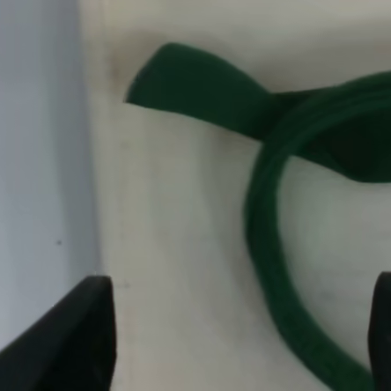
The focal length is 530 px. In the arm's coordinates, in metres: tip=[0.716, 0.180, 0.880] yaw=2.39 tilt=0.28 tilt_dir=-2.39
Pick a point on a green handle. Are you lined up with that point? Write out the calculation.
Green handle: at (263, 212)
Where the gripper would land: (229, 213)
Gap right in the image ≈ 0.016 m
Gap up in the image ≈ 0.001 m
Image right, in the arm's axes = (cos(yaw), sin(yaw)) = (cos(2.39), sin(2.39)) = (-0.731, 0.683)
Image up, in the arm's axes = (-sin(yaw), cos(yaw)) = (-0.683, -0.731)
Move = gap right * image right + gap up * image up = 0.016 * (-0.731, 0.683) + 0.001 * (-0.683, -0.731) = (-0.012, 0.010) m
Goal = tip + move = (0.716, 0.180) + (-0.012, 0.010) = (0.704, 0.190) m
Distance to move = sqrt((-0.012)^2 + 0.010^2) = 0.016 m
Lined up (within 0.02 m)? 0.016 < 0.02, so yes
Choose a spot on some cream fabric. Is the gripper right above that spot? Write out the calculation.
Cream fabric: at (180, 233)
Where the gripper would land: (229, 213)
Gap right in the image ≈ -0.023 m
Gap up in the image ≈ -0.011 m
Image right, in the arm's axes = (cos(yaw), sin(yaw)) = (cos(2.39), sin(2.39)) = (-0.731, 0.683)
Image up, in the arm's axes = (-sin(yaw), cos(yaw)) = (-0.683, -0.731)
Move = gap right * image right + gap up * image up = -0.023 * (-0.731, 0.683) + (-0.011) * (-0.683, -0.731) = (0.024, -0.008) m
Goal = tip + move = (0.716, 0.180) + (0.024, -0.008) = (0.740, 0.172) m
Distance to move = sqrt(0.024^2 + (-0.008)^2) = 0.025 m
Lined up (within 0.02 m)? 0.025 >= 0.02, so no
